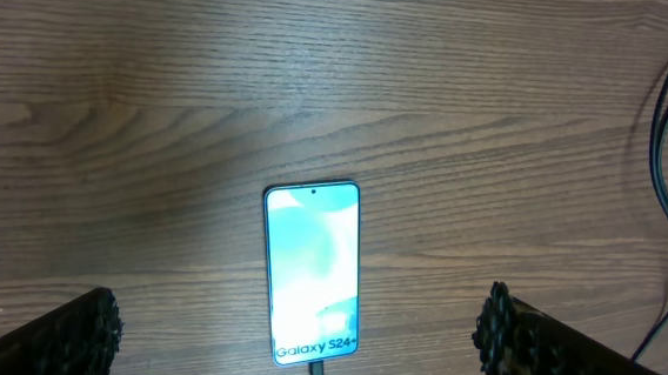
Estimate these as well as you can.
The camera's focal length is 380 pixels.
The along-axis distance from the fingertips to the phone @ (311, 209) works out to 18.1 cm.
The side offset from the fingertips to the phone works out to 0.4 cm right.
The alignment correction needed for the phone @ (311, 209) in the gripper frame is 0.4 cm right and 8.0 cm down.
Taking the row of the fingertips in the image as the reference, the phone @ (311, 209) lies above it.
